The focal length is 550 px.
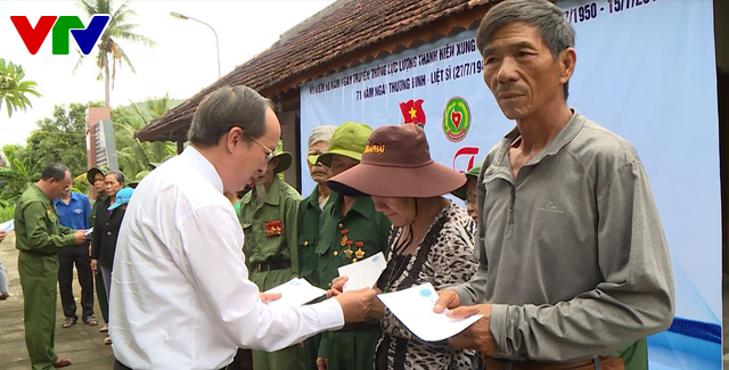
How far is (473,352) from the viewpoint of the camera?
2055 mm

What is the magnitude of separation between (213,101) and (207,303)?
69cm

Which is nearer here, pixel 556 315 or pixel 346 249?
pixel 556 315

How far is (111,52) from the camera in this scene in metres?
40.4

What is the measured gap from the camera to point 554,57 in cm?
138

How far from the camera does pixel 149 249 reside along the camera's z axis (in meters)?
1.74

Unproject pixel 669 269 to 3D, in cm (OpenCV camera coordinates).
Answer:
(68, 19, 122)

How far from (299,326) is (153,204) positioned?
2.16 feet

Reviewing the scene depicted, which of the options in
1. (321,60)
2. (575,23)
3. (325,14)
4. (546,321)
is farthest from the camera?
(325,14)

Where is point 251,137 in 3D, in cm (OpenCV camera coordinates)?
(-40, -17, 192)

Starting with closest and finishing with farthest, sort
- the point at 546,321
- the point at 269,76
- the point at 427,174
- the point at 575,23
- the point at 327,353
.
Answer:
1. the point at 546,321
2. the point at 427,174
3. the point at 327,353
4. the point at 575,23
5. the point at 269,76

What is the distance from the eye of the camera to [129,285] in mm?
1757

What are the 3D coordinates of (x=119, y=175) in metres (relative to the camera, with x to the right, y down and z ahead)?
(-3.15, -0.12, 7.05)

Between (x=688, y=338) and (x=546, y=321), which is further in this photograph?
(x=688, y=338)

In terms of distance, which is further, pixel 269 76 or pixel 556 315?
pixel 269 76

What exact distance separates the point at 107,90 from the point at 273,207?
4137 centimetres

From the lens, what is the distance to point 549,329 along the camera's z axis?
4.13ft

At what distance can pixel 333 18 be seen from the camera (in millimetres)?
11141

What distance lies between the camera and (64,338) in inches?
266

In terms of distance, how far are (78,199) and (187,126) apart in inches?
163

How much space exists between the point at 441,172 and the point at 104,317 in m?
6.50

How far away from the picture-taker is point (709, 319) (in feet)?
9.25

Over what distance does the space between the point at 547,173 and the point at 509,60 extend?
0.98ft
